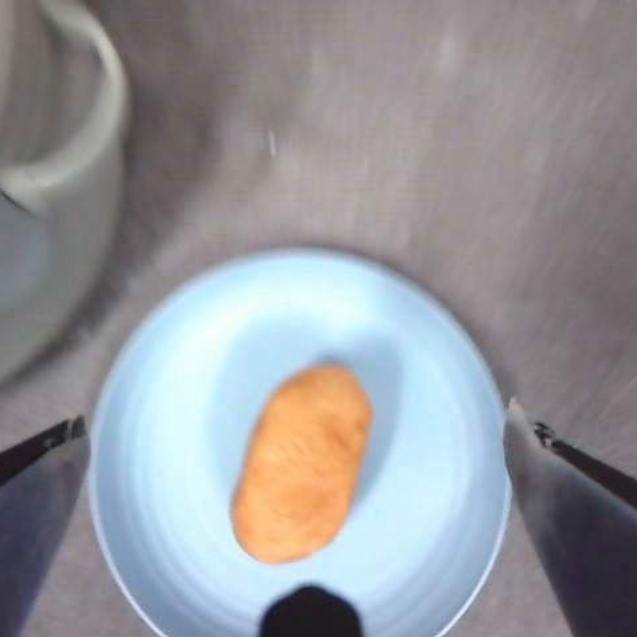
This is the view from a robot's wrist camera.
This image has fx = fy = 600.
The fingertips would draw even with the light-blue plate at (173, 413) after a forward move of 153 mm.
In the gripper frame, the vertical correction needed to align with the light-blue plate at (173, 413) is 85 mm down.
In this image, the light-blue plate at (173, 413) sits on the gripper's left.
